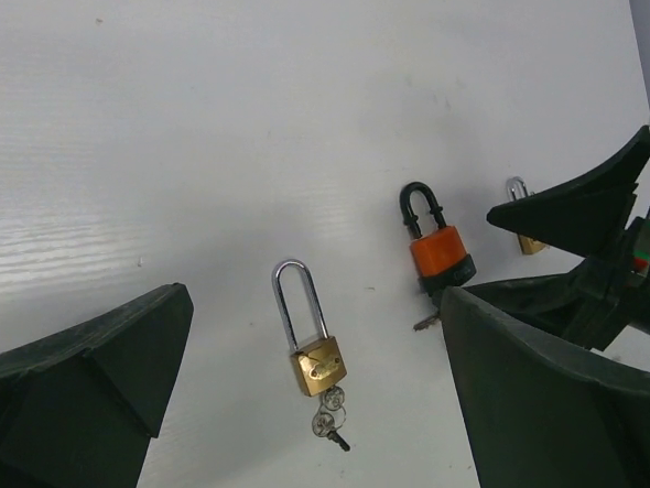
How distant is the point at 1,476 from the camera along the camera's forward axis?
70 millimetres

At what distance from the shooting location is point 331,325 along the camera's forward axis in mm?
279

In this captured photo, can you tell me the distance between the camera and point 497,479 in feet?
0.326

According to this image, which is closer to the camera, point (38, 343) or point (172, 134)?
point (38, 343)

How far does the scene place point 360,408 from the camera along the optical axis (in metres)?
0.285

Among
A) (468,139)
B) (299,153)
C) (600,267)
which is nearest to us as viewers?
(600,267)

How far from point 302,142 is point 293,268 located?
0.082m

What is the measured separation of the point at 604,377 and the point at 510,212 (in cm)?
26.9

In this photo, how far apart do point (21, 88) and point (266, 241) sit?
0.140 metres

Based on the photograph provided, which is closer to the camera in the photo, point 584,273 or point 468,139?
point 584,273

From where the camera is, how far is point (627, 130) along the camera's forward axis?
0.580 metres

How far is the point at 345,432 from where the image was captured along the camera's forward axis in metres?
0.276

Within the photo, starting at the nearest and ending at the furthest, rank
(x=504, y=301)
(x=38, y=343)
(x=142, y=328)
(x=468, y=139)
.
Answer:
(x=38, y=343), (x=142, y=328), (x=504, y=301), (x=468, y=139)

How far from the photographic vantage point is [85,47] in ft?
0.703

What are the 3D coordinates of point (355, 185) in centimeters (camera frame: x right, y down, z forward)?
(2.1, -4.1, 30.1)

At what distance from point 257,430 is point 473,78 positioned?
34.4 centimetres

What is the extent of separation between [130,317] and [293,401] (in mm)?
170

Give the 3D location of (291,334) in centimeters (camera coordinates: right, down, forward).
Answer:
(-2.0, 5.4, 25.9)

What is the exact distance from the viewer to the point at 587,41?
53.9cm

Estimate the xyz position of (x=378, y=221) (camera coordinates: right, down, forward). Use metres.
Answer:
(0.038, -0.016, 0.310)

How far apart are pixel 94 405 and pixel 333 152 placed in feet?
0.757

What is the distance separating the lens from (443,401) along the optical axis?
0.329 meters

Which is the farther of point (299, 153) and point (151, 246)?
point (299, 153)
